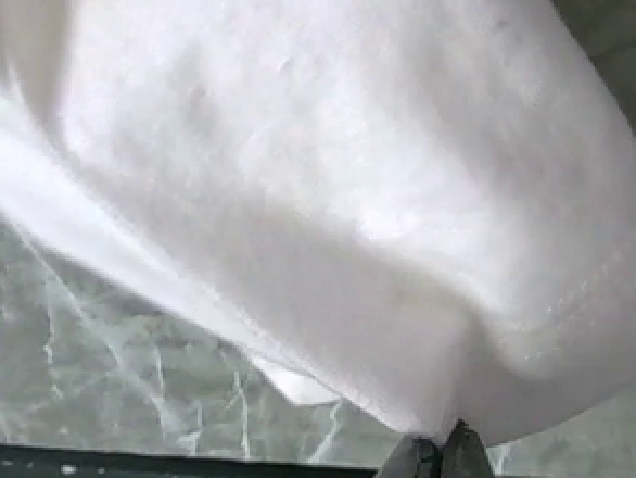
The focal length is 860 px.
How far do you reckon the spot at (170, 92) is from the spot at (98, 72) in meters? The distance of the spot at (170, 92) from the spot at (98, 72) is about 0.010 metres.
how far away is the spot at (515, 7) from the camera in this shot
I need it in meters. By my estimate, the spot at (515, 7) is 0.123 metres from the camera.
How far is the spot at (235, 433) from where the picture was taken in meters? Relative to the camera, the spot at (235, 433) sits at a depth of 0.241 metres.
